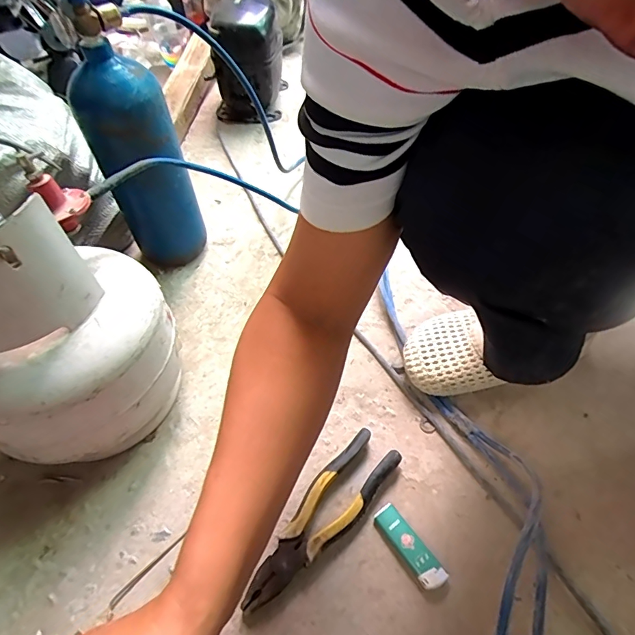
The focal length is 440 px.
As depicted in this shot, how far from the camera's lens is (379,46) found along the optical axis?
18.0 centimetres

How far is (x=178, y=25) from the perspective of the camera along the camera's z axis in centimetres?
109.0

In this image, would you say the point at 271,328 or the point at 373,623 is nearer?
the point at 271,328

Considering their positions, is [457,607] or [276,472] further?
[457,607]

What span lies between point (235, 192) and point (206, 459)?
501 millimetres

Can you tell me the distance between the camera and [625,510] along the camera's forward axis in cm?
45.0

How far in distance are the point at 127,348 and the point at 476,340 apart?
0.378 metres

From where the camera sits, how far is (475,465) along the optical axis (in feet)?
1.576

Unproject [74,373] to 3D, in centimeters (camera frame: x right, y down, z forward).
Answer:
(-20.5, 4.7, 37.1)

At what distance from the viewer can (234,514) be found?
283 millimetres

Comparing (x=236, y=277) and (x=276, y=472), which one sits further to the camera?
(x=236, y=277)

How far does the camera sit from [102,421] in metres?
0.409

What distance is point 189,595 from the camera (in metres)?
0.263

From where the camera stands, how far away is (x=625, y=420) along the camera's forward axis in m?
0.507

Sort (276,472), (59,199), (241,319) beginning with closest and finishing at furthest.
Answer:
(276,472)
(59,199)
(241,319)

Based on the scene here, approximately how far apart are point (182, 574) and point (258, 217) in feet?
1.909

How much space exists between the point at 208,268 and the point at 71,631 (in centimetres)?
45.2

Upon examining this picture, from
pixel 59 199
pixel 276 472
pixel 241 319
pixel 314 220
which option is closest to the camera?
pixel 314 220

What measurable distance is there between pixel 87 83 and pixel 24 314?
0.279 m

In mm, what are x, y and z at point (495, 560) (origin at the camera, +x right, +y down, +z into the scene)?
(170, 232, 425)

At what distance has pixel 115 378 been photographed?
393 millimetres

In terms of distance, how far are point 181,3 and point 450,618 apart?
146.3 centimetres

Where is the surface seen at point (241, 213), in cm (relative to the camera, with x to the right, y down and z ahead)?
(-13.7, -18.8, 77.8)
